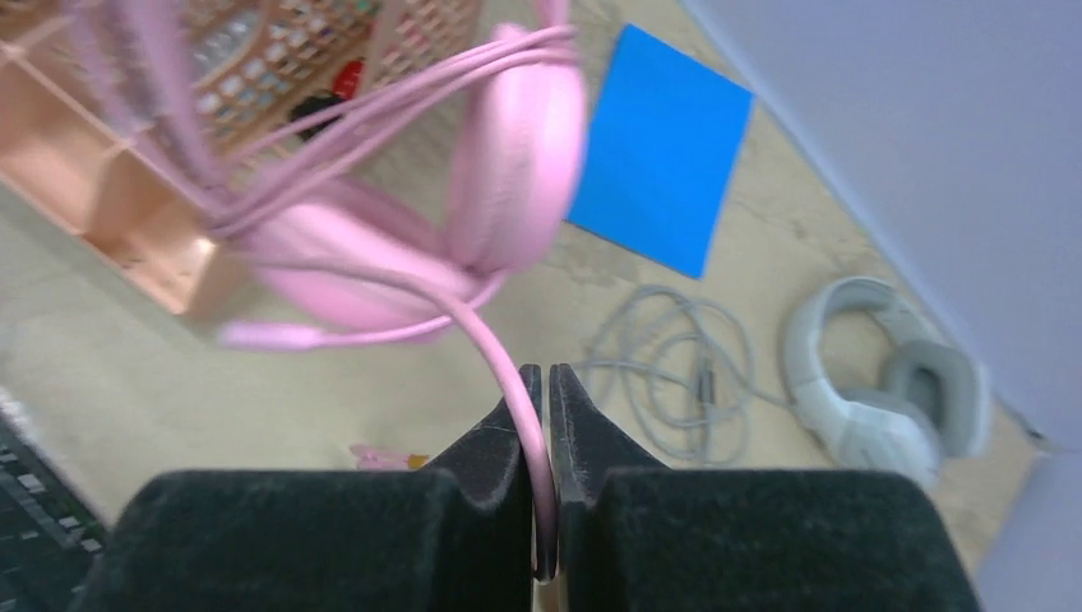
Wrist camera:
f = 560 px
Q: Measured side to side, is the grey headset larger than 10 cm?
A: Yes.
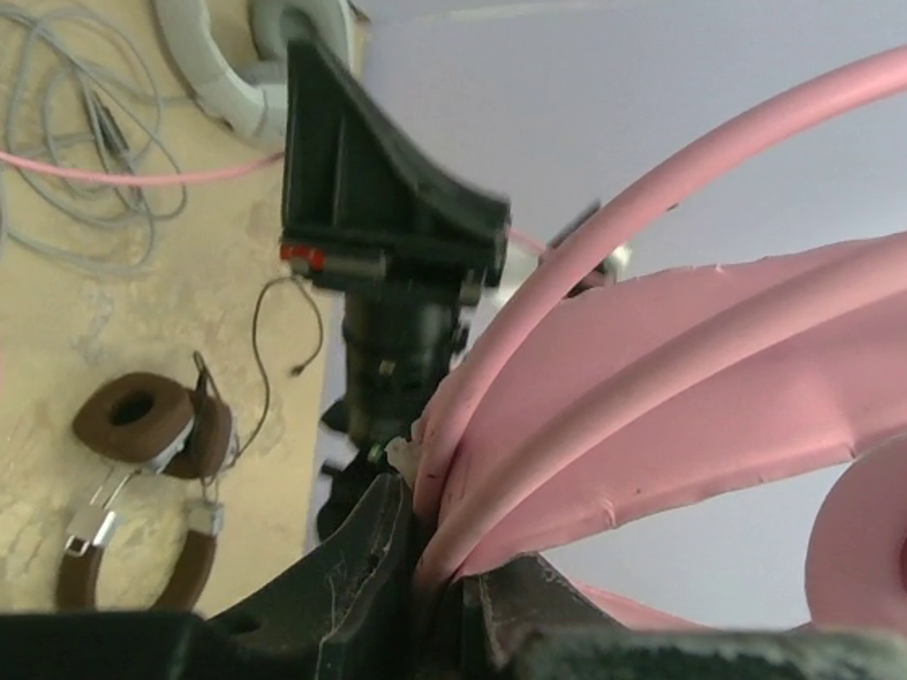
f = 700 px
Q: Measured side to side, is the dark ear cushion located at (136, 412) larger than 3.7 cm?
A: Yes.
